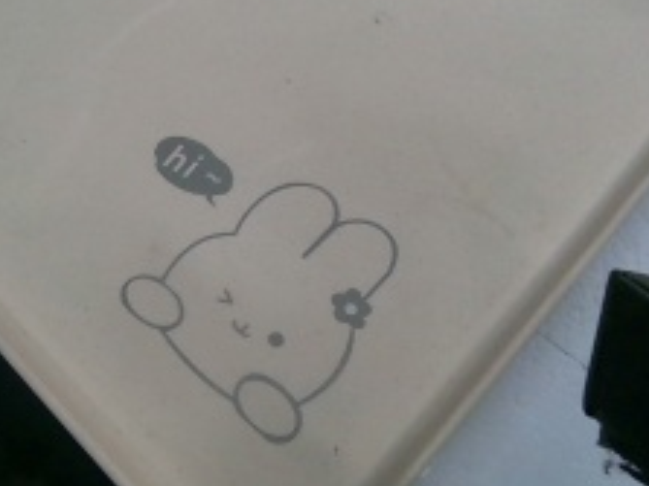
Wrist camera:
Let me know the depth of the surface at column 472, row 405. Use centimeters.
I'd say 17.7 centimetres.
At what distance from the camera does the surface at column 461, row 283 appear? Use centimeters.
19.4 centimetres, roughly.
So is the surface at column 225, row 426 further from the camera than 40 centimetres, would you say?
no
What's the distance to the surface at column 292, row 56 from the camera position? Use centimeters.
It's about 23.7 centimetres away.
Can you estimate how far the surface at column 472, row 405 is from the surface at column 216, row 324? Use centimeters.
~7.4 centimetres
